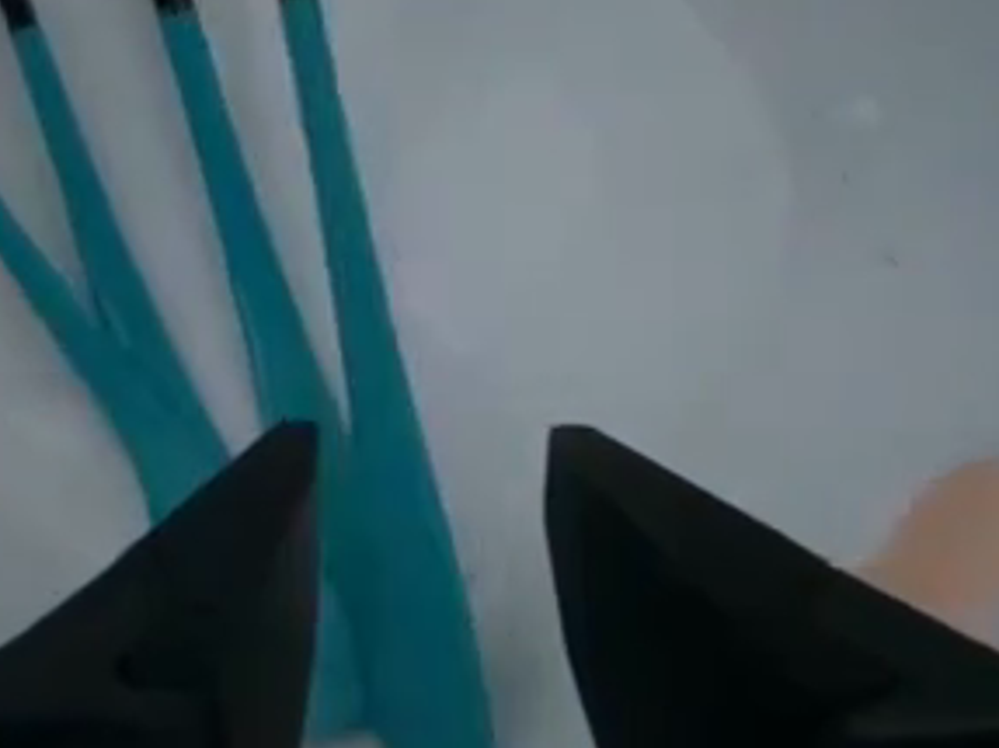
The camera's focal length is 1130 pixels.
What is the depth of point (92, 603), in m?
0.068
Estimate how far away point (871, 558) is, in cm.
20.8
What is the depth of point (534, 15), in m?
0.174
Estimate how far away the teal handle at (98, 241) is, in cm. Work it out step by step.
True size ≈ 5.2 cm
Endpoints: (14, 46), (165, 394)
Size in the image = √((165 − 14)² + (394 − 46)²) = 379 px
Depth = focal length × true size ÷ size in the image = 1130 × 5.2 ÷ 379 = 15.5 cm
